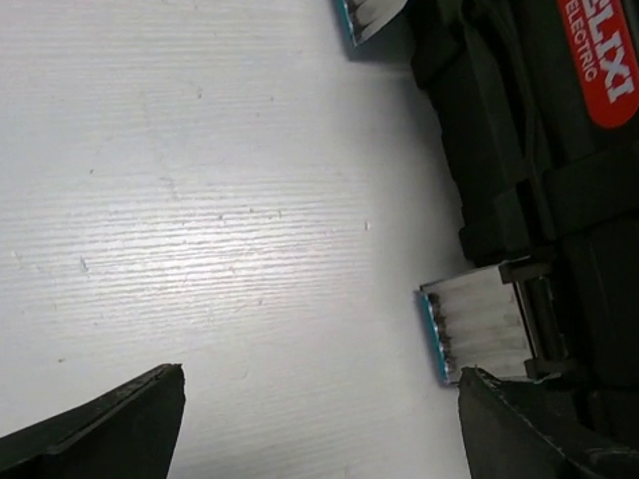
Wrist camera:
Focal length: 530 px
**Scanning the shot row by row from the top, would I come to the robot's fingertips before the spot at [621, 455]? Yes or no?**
yes

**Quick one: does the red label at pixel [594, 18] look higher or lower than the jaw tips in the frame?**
higher

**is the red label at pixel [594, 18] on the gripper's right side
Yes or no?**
yes

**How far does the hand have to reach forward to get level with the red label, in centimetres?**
14.6 cm

